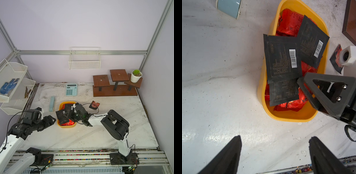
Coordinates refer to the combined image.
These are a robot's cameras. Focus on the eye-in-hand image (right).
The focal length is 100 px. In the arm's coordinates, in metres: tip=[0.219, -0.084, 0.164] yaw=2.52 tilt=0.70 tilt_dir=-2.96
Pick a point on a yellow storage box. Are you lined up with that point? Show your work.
Yellow storage box: pixel (290, 118)
Spot straight below the gripper: (243, 111)
Offset right in the image ≈ 0.084 m
Offset up in the image ≈ -0.012 m
Image right, in the arm's axes = (cos(yaw), sin(yaw)) = (cos(2.52), sin(2.52)) = (-0.813, 0.582)
Image up, in the arm's axes = (-sin(yaw), cos(yaw)) = (-0.582, -0.813)
Move = offset right × image right + offset up × image up = 0.084 × (-0.813, 0.582) + (-0.012) × (-0.582, -0.813) = (-0.061, 0.059) m
Goal = tip + move = (0.219, -0.084) + (-0.061, 0.059) = (0.158, -0.025) m
Length of the move = √((-0.061)² + 0.059²) = 0.085 m
Lined up (within 0.02 m)? 0.085 ≥ 0.02, so no
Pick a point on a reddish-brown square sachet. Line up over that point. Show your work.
Reddish-brown square sachet: pixel (335, 57)
Spot straight below the gripper: (243, 111)
Offset right in the image ≈ 0.346 m
Offset up in the image ≈ 0.161 m
Image right, in the arm's axes = (cos(yaw), sin(yaw)) = (cos(2.52), sin(2.52)) = (-0.813, 0.582)
Image up, in the arm's axes = (-sin(yaw), cos(yaw)) = (-0.582, -0.813)
Move = offset right × image right + offset up × image up = 0.346 × (-0.813, 0.582) + 0.161 × (-0.582, -0.813) = (-0.375, 0.070) m
Goal = tip + move = (0.219, -0.084) + (-0.375, 0.070) = (-0.156, -0.014) m
Length of the move = √((-0.375)² + 0.070²) = 0.381 m
Lined up already (within 0.02 m)? 0.381 ≥ 0.02, so no
